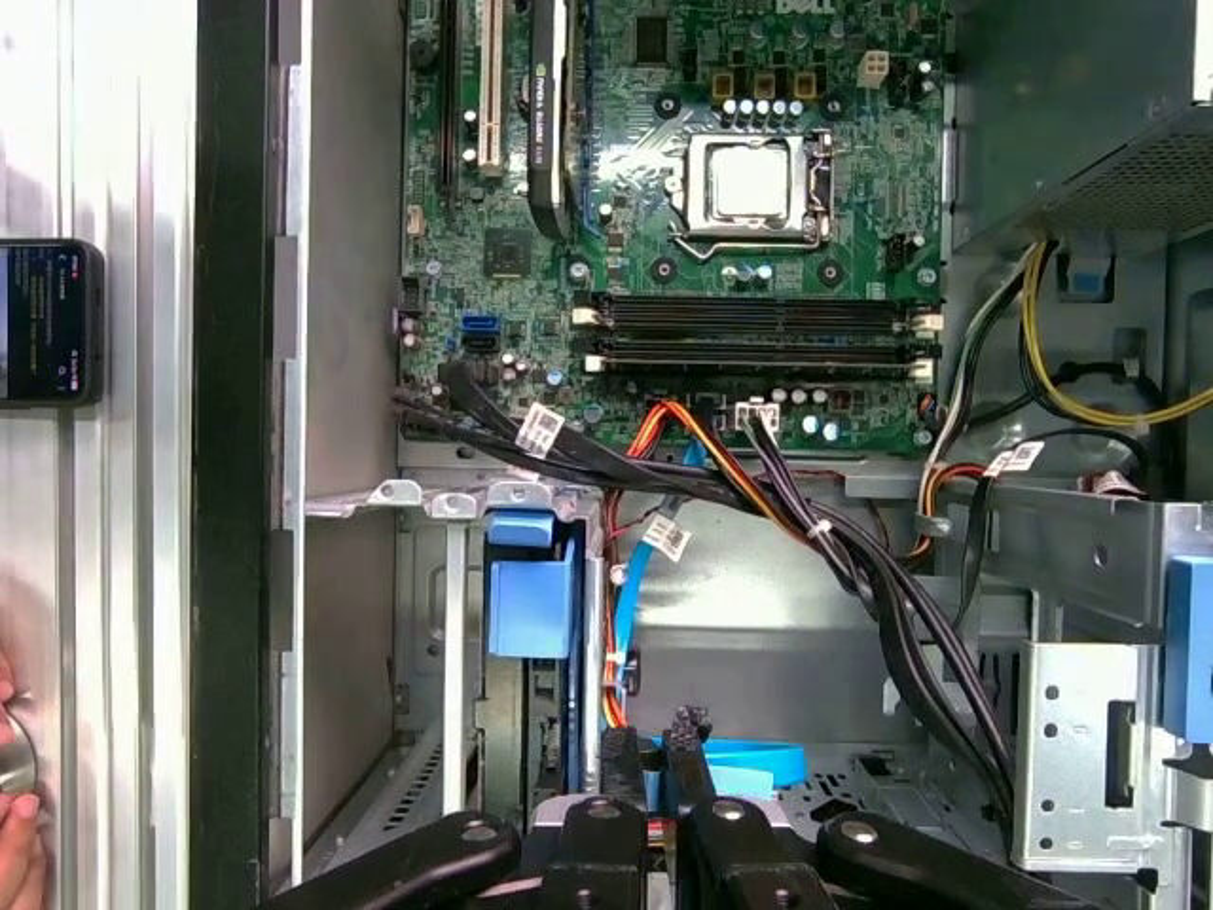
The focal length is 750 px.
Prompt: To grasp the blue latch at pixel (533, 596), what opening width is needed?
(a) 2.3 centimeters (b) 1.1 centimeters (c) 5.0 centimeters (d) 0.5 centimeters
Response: a

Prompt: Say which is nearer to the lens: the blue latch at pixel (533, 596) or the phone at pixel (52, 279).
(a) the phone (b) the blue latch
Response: b

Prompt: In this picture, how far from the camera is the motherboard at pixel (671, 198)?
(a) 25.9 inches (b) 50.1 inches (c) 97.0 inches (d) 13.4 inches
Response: d

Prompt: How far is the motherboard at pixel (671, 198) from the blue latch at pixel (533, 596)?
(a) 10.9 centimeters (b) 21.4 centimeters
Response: b

